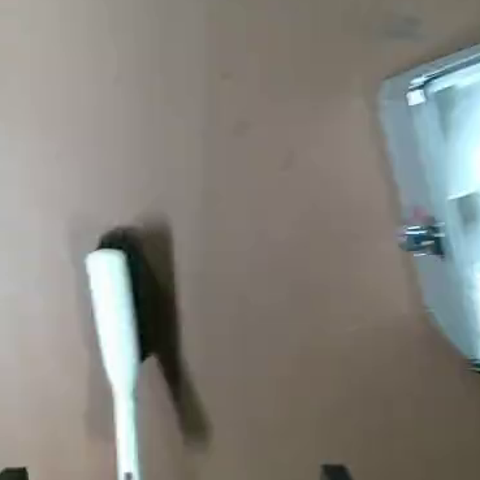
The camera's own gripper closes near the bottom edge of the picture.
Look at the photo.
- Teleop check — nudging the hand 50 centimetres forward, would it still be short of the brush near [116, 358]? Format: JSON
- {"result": false}
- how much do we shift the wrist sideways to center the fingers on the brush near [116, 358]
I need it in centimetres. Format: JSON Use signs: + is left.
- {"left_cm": 8.6}
